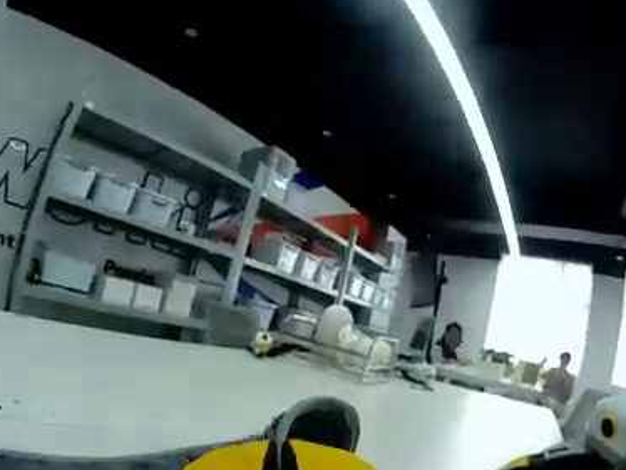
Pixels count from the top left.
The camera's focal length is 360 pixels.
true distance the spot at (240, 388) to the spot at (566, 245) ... 5.9 m
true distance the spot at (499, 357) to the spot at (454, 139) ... 2.3 m
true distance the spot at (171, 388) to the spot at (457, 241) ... 6.0 m
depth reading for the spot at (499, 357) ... 3.3 m
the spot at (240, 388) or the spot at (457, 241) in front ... the spot at (240, 388)
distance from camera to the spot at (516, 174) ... 3.8 m
